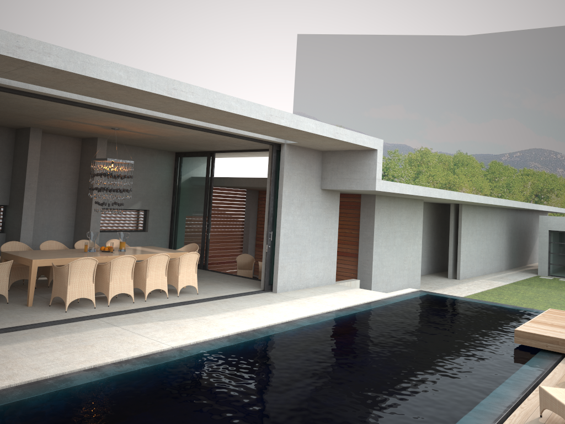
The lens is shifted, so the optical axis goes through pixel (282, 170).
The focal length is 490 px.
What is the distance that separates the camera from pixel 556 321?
8.18 metres

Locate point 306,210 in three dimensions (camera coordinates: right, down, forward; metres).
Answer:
(0.56, 0.92, 11.37)

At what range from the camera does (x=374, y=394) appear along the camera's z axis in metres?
5.14

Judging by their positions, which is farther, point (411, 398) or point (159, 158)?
point (159, 158)

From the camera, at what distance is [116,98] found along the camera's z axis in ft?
22.4

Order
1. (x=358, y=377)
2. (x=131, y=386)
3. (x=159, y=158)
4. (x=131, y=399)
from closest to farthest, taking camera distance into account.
1. (x=131, y=399)
2. (x=131, y=386)
3. (x=358, y=377)
4. (x=159, y=158)

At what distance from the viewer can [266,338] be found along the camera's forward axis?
7008 mm

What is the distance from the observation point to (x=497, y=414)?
4.80m

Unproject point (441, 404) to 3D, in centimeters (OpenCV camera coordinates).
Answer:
(162, 238, 497)

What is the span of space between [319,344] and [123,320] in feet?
10.0

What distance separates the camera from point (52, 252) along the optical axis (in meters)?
9.06

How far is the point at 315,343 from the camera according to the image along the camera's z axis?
6.93m

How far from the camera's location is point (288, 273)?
10.9 meters

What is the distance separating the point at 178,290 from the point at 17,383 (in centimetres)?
461

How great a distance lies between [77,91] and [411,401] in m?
5.54

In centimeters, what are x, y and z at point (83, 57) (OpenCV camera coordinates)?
(-228, -130, 559)

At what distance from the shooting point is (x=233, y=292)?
10.2 metres

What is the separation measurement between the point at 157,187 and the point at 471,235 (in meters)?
13.1

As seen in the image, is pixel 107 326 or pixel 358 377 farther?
pixel 107 326

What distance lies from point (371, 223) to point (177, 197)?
5.67 metres

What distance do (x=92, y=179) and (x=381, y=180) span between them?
6.84m

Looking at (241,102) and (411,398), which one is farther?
(241,102)

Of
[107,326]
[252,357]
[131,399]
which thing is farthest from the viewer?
[107,326]
